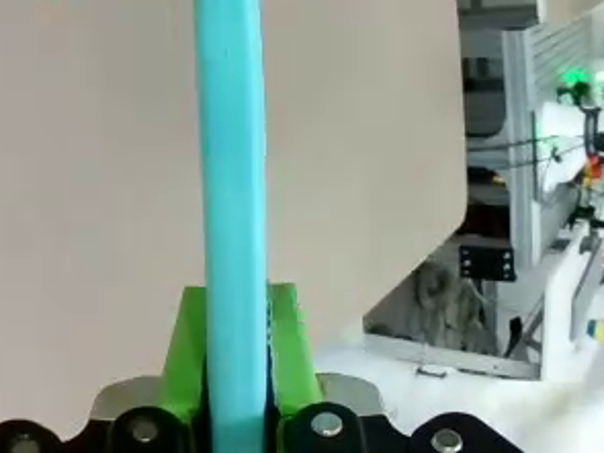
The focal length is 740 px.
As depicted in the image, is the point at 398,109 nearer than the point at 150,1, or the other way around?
the point at 150,1

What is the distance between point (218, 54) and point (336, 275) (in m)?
0.552

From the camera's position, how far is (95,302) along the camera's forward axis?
0.411 metres

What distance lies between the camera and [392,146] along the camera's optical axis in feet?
2.362

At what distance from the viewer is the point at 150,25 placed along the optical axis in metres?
0.423

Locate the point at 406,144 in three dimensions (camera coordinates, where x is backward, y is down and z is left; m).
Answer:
(-0.749, -0.081, -0.107)

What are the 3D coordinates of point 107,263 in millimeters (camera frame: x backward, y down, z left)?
(-416, 22, 111)

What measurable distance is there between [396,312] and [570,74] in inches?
52.54

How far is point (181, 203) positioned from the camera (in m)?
0.466

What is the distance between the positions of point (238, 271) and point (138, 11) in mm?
342

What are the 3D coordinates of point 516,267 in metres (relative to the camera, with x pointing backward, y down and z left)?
(-1.887, 0.114, -0.561)

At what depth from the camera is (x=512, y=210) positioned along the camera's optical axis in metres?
1.831

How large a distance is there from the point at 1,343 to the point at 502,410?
55.5cm

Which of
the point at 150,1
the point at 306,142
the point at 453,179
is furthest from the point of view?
the point at 453,179

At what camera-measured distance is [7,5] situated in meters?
0.334

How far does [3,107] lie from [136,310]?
15.5cm

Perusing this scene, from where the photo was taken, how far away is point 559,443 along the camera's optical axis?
664 mm

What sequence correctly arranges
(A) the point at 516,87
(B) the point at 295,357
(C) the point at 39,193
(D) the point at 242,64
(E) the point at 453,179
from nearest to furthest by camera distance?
(D) the point at 242,64 < (B) the point at 295,357 < (C) the point at 39,193 < (E) the point at 453,179 < (A) the point at 516,87

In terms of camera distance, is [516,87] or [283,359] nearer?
[283,359]

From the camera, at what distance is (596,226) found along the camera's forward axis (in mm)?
2224

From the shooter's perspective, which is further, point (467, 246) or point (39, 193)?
point (467, 246)

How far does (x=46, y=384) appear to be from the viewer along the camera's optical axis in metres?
0.386

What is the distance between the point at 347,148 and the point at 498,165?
1.252 m
